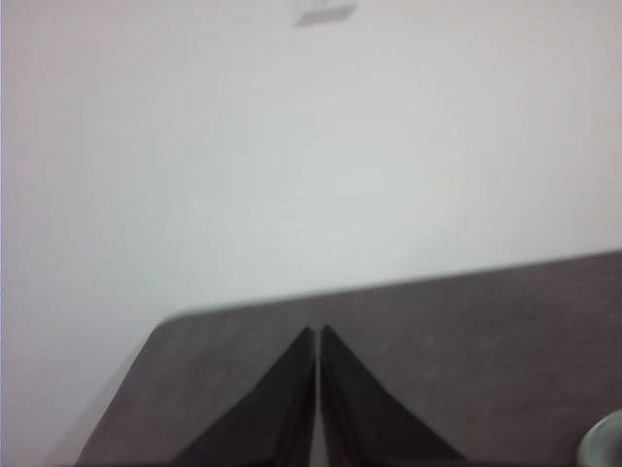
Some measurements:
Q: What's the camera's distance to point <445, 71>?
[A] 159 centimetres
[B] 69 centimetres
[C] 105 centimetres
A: B
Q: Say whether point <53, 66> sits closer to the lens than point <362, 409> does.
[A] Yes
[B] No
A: B
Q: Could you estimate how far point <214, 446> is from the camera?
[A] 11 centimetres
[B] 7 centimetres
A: B
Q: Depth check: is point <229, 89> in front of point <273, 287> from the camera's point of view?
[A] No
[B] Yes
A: B
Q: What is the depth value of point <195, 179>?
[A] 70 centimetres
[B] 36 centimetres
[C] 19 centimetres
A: A
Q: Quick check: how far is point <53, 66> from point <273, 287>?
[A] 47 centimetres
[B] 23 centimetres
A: A
